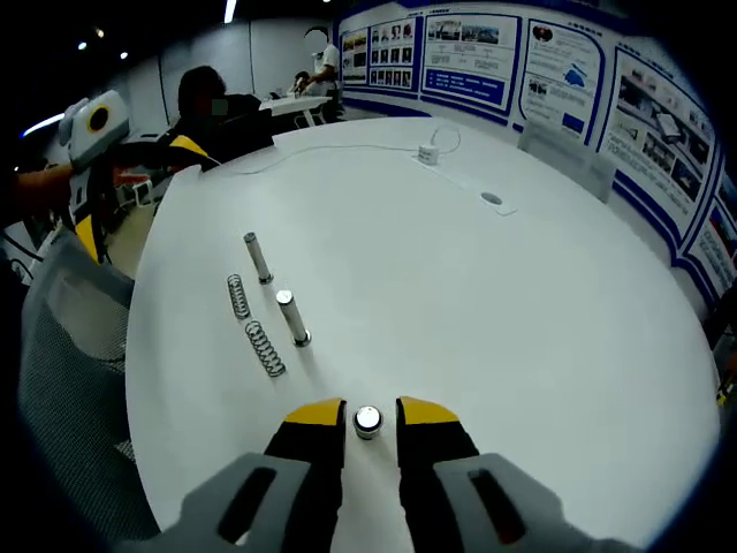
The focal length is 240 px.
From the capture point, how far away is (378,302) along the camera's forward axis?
0.23 metres

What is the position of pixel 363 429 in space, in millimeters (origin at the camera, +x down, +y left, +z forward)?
(70, 5, 103)

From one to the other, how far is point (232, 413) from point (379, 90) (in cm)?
384.7

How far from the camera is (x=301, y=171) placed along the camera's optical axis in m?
0.43

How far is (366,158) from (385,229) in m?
0.27

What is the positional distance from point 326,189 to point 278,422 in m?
0.34

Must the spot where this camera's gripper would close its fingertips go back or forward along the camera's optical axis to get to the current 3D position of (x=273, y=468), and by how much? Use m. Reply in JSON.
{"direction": "back", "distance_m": 0.073}

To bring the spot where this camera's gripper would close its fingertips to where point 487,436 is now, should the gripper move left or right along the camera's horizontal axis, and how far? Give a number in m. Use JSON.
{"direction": "right", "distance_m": 0.083}

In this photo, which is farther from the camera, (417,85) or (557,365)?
(417,85)

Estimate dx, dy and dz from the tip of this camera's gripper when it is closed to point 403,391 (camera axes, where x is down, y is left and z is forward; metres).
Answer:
(0.019, -0.019, 0.046)

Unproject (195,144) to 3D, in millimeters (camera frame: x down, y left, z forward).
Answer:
(-130, 165, 150)

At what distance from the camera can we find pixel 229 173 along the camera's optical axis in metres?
0.46

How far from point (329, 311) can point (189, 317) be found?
158 mm

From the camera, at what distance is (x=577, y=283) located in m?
0.25

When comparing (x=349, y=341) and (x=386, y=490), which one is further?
(x=349, y=341)

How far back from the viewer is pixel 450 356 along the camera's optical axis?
190mm

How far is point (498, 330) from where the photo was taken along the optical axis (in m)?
0.21

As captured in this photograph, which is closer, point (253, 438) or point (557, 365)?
point (253, 438)

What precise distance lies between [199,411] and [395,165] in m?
0.50

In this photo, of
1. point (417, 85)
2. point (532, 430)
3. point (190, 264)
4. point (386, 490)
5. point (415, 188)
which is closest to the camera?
point (386, 490)

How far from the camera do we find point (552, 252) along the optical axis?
28.9 centimetres

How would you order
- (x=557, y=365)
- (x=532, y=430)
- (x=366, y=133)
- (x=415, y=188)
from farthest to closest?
1. (x=366, y=133)
2. (x=415, y=188)
3. (x=557, y=365)
4. (x=532, y=430)

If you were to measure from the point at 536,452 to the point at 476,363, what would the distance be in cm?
10.1

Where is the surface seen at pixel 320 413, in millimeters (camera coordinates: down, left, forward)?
(54, 22, 91)

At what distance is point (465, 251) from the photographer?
0.28m

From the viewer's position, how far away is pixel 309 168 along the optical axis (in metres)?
0.43

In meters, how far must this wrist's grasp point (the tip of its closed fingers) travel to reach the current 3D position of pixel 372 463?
0.06
